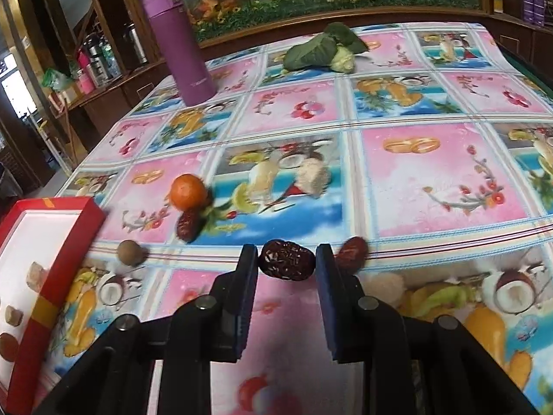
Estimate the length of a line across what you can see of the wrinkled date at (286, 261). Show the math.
True size ~ 1.8 cm
Edges: (283, 279), (291, 242)
Apparent size = sqrt((291 - 283)**2 + (279 - 242)**2) = 38 px
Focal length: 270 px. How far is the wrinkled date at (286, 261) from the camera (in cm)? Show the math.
Distance from the camera = focal length * true size / apparent size = 270 * 1.8 / 38 = 12.8 cm
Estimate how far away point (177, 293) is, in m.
0.168
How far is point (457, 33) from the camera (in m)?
0.377
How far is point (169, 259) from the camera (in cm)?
19.2
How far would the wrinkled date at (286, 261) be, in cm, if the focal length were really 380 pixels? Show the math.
Distance from the camera = focal length * true size / apparent size = 380 * 1.8 / 38 = 18.0 cm
